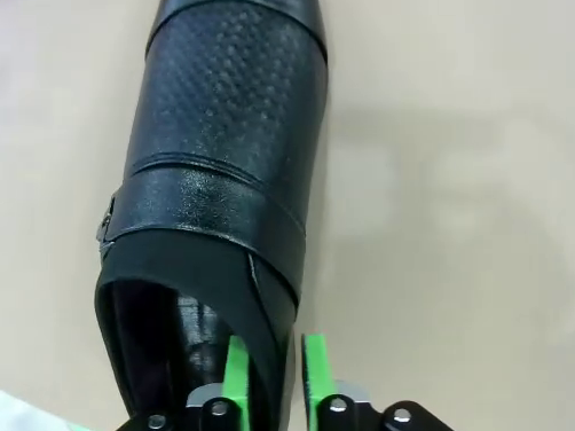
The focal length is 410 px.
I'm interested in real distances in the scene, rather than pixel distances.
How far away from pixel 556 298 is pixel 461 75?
4.91 inches

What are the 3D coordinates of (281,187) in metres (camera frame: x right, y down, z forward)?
(-0.002, -0.009, 0.138)

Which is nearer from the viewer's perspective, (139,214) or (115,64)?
(139,214)

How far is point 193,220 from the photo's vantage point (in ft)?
0.404

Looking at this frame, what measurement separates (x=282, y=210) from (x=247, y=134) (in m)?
0.028

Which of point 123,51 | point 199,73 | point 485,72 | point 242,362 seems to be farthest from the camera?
point 123,51

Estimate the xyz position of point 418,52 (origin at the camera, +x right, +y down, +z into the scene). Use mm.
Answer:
(62, -78, 181)

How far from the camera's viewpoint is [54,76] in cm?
22.0

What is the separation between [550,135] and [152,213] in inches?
7.19

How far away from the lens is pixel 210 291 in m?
0.110

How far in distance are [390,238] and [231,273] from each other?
10.5cm

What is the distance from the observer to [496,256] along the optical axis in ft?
0.622

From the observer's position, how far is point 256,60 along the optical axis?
14.4 cm

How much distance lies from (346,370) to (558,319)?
0.122 meters

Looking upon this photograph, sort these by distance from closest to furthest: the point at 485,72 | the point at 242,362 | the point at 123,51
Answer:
the point at 242,362 → the point at 485,72 → the point at 123,51

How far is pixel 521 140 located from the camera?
7.02 inches

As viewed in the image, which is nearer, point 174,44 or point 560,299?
point 174,44

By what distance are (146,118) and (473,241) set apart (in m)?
0.158

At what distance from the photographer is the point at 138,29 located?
0.673ft

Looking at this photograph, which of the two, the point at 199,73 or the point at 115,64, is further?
the point at 115,64

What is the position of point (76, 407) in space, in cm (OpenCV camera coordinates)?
(-15.9, 14.3, 26.2)

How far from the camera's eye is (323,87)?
0.540 feet

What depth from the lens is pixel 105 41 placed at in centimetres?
20.9
